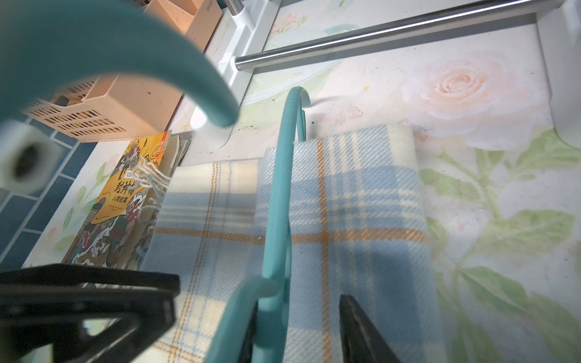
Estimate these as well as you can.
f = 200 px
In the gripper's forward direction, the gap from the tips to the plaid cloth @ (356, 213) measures 0.066 metres.
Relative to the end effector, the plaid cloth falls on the right.
